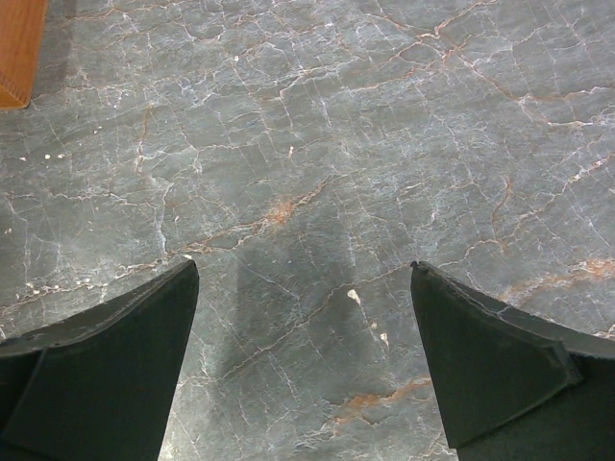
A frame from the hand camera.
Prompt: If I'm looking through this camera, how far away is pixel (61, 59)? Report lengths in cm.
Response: 23

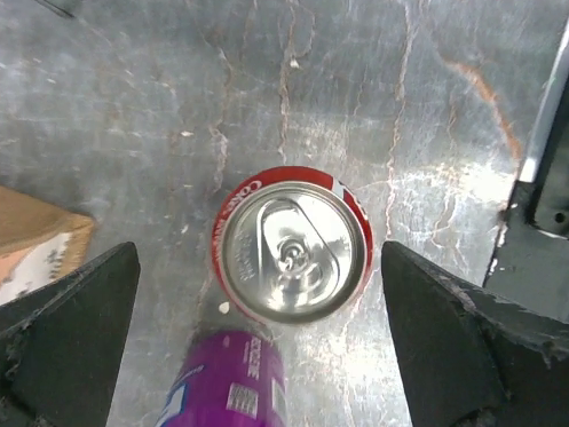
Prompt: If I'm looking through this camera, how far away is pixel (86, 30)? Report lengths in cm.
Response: 27

